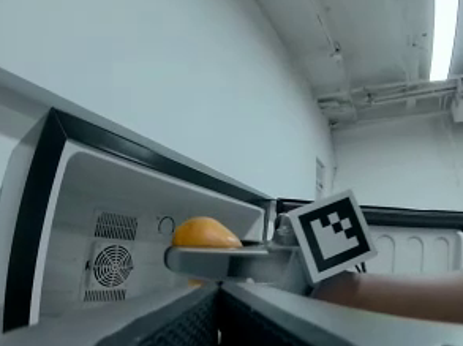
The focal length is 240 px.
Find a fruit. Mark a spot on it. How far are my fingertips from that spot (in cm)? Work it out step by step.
Where the fingertips would meet: pixel (232, 270), depth ≈ 11.0 cm
Fruit: pixel (204, 231), depth ≈ 25.0 cm
Ahead = object depth − fingertip depth = 25.0 − 11.0 = 14.0 cm
Right of the fingertips ≈ -2.0 cm
Down from the fingertips ≈ 2.3 cm
Total distance = √(ahead² + right² + down²) = √(14.0² + (-2.0)² + 2.3²) = 14.3 cm
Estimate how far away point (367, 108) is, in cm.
292.0
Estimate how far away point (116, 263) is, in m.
0.42
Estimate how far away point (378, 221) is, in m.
0.39
